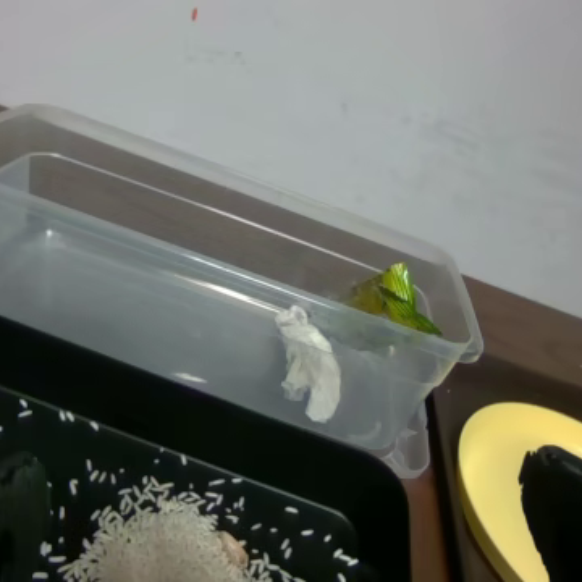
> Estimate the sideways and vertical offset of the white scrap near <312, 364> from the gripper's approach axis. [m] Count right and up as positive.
[0.017, -0.093]
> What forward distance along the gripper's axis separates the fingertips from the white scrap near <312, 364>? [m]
0.175
